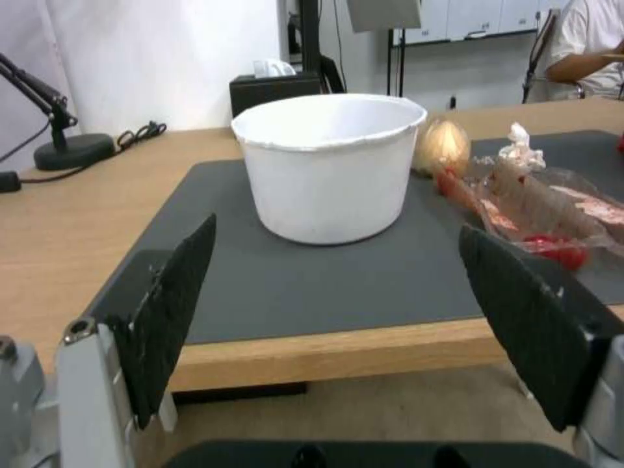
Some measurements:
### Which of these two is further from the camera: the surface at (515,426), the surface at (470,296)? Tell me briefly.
The surface at (515,426) is further.

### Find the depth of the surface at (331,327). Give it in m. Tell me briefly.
Roughly 0.261 m from the viewpoint.

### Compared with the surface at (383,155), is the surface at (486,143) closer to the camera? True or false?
False

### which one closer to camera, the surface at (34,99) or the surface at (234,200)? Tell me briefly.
The closer one is the surface at (234,200).

